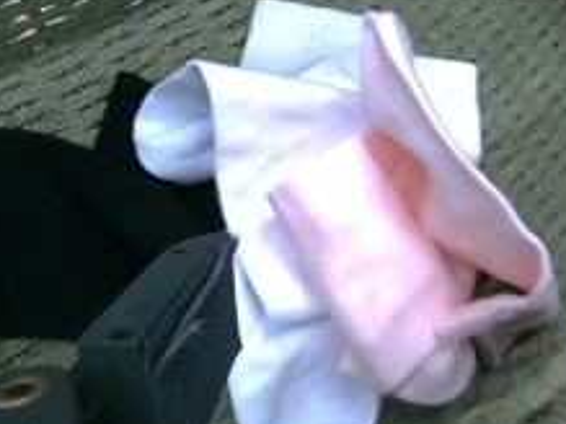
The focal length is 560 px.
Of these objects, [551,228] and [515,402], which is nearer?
[515,402]

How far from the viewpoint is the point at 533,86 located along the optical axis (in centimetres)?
29.3

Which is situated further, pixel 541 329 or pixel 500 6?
pixel 500 6

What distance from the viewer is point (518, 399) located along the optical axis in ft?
0.524

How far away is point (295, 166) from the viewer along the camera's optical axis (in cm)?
22.2

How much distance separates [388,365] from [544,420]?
0.061 metres

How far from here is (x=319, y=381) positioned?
20.8 cm

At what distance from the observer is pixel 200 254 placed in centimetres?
9.3

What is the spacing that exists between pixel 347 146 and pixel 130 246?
0.088 m

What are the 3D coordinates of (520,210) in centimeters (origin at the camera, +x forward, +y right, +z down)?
(26.5, 11.7, -0.1)

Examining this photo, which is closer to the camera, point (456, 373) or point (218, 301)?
point (218, 301)

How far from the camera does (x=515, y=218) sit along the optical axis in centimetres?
15.8

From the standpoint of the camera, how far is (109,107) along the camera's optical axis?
0.256 m

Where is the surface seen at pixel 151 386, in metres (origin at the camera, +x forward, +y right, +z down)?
(0.070, -0.016, 0.021)

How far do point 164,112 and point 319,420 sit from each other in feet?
0.438

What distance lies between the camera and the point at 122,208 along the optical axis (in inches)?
8.62

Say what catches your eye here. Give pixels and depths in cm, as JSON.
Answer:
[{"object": "pink sock", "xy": [422, 272], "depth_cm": 19.5}]

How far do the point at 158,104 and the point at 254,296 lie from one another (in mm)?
88
